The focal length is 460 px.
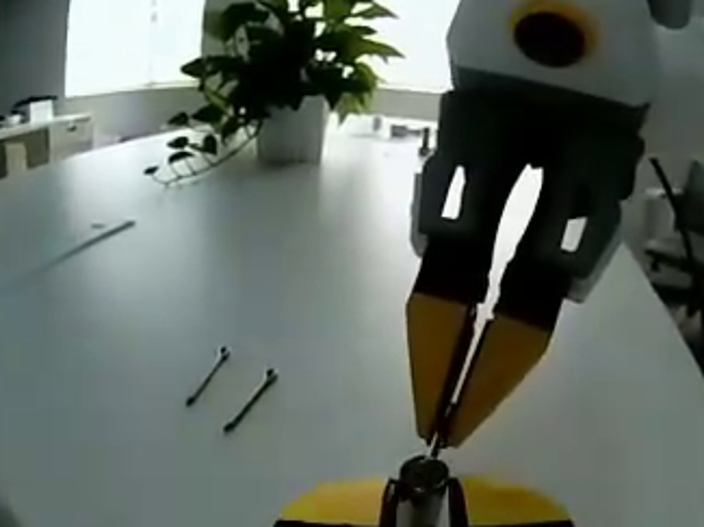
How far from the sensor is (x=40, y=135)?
8.532ft

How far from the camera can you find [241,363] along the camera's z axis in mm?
266

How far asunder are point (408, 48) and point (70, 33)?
3.216 m

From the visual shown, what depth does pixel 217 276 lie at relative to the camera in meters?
0.377

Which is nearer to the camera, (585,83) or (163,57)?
(585,83)

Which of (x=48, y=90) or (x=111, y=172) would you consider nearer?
(x=111, y=172)

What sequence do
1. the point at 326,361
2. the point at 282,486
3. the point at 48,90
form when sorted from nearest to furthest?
the point at 282,486 → the point at 326,361 → the point at 48,90

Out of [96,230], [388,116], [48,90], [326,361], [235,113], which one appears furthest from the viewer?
[48,90]

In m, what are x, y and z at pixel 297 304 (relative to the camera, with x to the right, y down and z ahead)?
(-0.040, 0.030, 0.337)

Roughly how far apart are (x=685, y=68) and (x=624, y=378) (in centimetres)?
19.5

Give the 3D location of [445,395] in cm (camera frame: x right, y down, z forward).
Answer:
(2.9, 4.2, 14.0)

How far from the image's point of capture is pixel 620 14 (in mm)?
106

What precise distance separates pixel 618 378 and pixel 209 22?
872mm

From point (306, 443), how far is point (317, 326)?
0.111 metres

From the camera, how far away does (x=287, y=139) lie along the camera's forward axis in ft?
2.670

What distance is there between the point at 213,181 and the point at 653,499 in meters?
0.694

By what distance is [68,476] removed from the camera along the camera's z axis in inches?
6.69

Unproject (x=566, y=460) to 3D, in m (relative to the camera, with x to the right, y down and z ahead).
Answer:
(0.102, 0.097, 0.191)

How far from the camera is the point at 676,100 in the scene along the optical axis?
0.617 ft

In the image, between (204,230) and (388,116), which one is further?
(388,116)

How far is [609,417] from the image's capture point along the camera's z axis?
218 millimetres

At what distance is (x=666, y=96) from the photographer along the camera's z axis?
0.187 metres

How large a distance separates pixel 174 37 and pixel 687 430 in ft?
11.651
